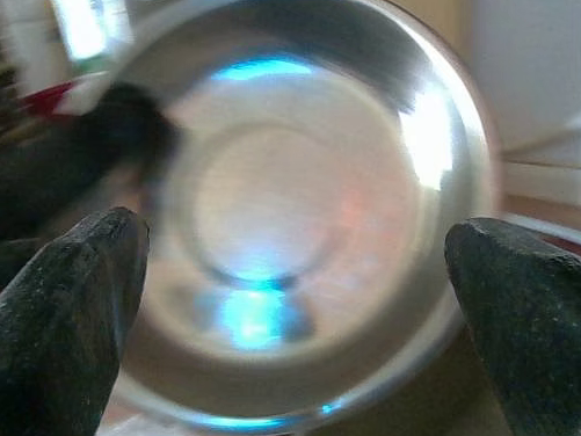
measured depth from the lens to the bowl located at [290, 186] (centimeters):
19
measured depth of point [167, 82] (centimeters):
19
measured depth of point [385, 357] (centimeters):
16
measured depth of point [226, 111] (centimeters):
19
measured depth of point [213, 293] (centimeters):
18
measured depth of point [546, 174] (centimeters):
46
